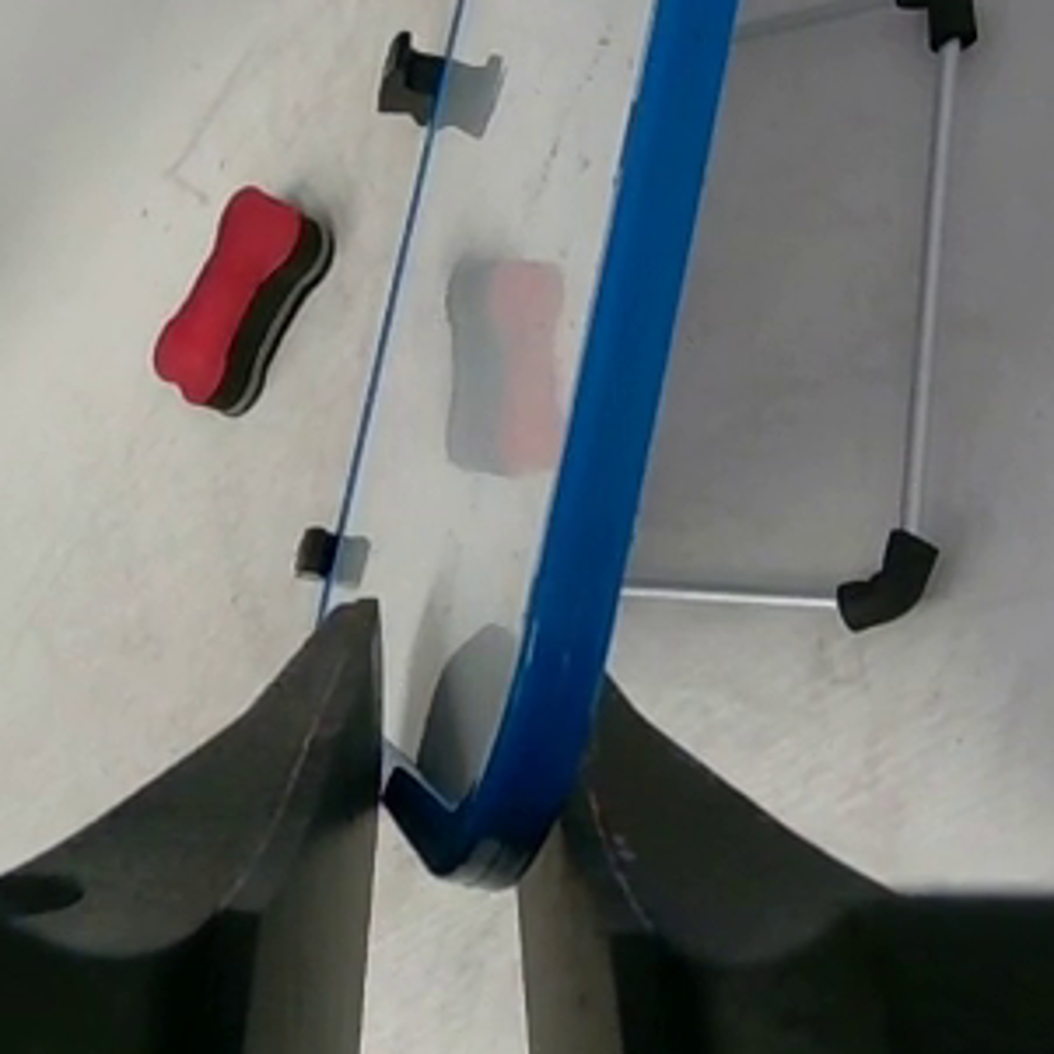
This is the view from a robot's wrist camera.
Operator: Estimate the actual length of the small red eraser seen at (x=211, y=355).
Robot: ~7.1 centimeters
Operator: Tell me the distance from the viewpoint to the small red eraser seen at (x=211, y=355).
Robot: ~44.9 centimeters
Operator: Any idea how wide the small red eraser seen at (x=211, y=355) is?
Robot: ~3.5 centimeters
